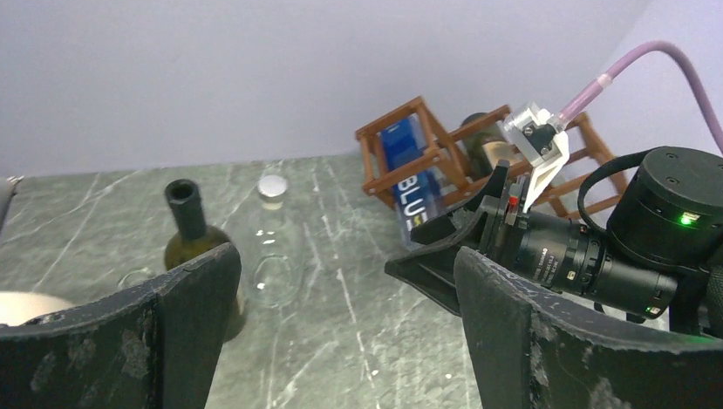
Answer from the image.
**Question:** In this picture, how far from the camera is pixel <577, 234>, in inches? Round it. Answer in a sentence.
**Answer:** That's 11 inches.

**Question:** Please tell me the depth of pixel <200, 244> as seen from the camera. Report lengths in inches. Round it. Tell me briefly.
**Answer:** Depth: 15 inches.

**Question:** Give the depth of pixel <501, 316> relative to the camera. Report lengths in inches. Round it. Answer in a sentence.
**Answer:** Its depth is about 4 inches.

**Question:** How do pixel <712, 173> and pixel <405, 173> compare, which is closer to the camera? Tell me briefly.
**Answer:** Pixel <712, 173>, I think.

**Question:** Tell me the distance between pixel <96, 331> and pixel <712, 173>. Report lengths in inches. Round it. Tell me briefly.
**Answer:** Straight line: 12 inches.

